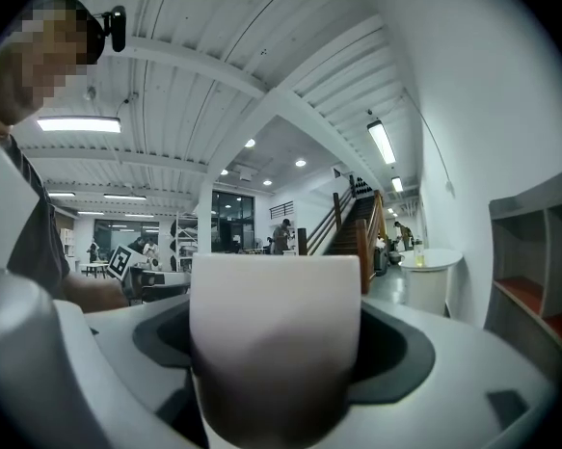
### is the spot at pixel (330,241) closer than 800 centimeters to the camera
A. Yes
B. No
A

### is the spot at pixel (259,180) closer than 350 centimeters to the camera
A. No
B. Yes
A

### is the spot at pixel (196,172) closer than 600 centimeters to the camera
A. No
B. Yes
B

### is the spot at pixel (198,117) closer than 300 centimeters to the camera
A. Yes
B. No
A

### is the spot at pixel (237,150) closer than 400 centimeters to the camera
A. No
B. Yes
B

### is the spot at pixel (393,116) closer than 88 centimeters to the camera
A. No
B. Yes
A

